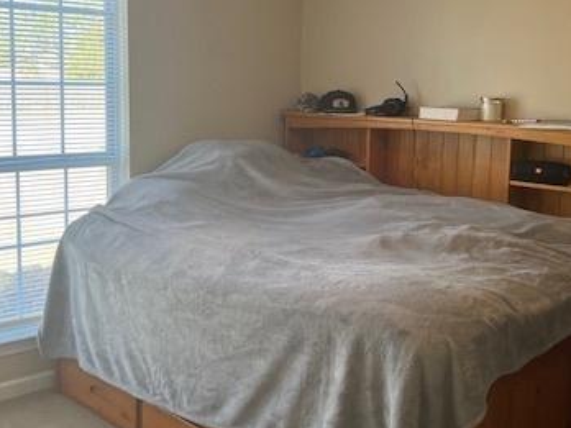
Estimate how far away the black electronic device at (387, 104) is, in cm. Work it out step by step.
Edges: (365, 110), (409, 109)
Actual size ≈ 23.7 cm
Apparent size = √((409 - 365)² + (110 - 109)²) = 44 px
Focal length ≈ 730 px
Depth = focal length × actual size / apparent size = 730 × 23.7 / 44 = 393.2 cm
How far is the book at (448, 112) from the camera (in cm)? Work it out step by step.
Edges: (417, 114), (479, 114)
Actual size ≈ 30.2 cm
Apparent size = 479 - 417 = 62 px
Depth = focal length × actual size / apparent size = 730 × 30.2 / 62 = 355.6 cm
